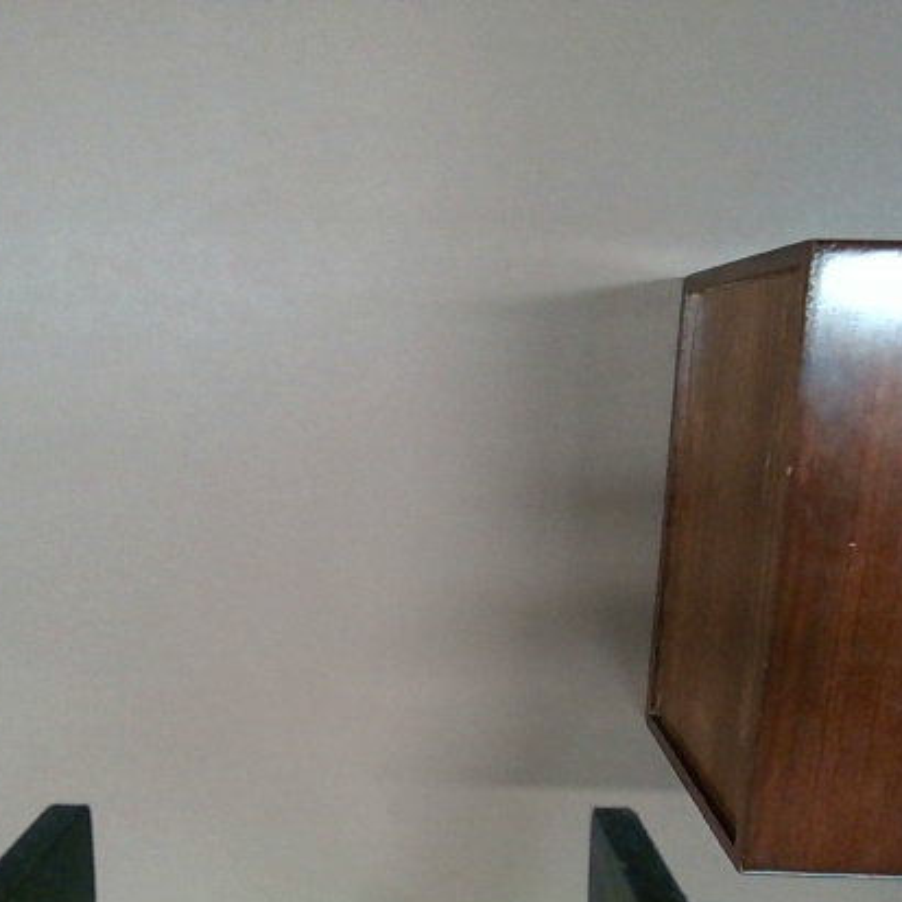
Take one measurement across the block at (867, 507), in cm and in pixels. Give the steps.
True span ≈ 33.9 cm
Edge pixels: (867, 243), (867, 872)
Span in pixels = 872 − 243 = 629 px
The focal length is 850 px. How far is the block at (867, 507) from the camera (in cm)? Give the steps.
Depth = focal length × true span ÷ span in pixels = 850 × 33.9 ÷ 629 = 45.8 cm
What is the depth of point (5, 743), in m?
0.71
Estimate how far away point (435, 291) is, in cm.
62.2
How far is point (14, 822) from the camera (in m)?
0.72
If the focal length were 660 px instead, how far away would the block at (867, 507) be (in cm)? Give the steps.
Depth = focal length × true span ÷ span in pixels = 660 × 33.9 ÷ 629 = 35.6 cm
